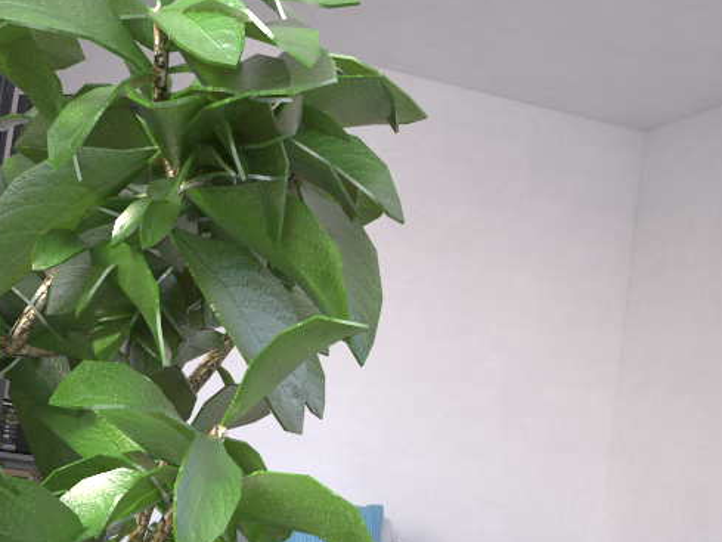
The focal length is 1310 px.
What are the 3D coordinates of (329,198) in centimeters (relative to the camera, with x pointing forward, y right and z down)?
(40, -1, -2)

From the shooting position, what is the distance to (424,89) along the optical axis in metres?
6.51

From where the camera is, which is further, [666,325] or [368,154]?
[666,325]

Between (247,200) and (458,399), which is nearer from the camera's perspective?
(247,200)

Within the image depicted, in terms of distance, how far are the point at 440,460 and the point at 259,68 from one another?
615cm

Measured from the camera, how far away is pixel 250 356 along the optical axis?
0.32 m

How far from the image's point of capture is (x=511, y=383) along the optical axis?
6.54 m

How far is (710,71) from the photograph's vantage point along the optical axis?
19.5 feet

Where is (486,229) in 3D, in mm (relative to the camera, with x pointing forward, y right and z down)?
(6566, 620, -202)

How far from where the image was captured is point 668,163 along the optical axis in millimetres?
6722

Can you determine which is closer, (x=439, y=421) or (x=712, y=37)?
(x=712, y=37)

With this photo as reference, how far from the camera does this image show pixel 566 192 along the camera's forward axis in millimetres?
6761

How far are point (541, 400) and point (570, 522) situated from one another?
0.63 metres

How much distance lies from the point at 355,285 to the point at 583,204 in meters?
6.58

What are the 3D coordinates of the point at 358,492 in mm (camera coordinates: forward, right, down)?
(6169, -14, 1051)

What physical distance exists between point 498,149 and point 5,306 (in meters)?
6.36

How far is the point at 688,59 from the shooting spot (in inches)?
229

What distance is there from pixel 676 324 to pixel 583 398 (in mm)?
622

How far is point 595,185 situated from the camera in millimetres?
6830

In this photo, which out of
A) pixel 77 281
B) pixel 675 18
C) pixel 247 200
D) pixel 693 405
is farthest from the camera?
pixel 693 405

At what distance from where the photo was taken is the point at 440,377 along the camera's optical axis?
21.0 ft

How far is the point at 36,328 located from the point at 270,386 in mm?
81

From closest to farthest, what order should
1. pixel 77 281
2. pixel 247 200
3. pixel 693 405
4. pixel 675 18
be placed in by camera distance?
pixel 247 200 < pixel 77 281 < pixel 675 18 < pixel 693 405
